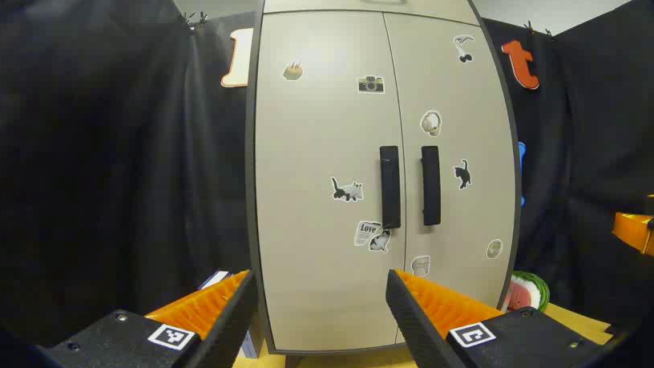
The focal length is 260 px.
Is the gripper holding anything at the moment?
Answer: No, the gripper's fingers are open and nothing is between them.
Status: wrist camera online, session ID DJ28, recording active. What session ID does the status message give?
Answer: DJ28
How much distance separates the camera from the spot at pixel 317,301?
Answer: about 0.410 m
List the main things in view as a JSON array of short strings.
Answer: ["cabinet", "door handles", "stickers", "black curtains", "letter-shaped decorations", "gripper fingers"]
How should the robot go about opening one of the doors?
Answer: Grip its handle and pull gently.
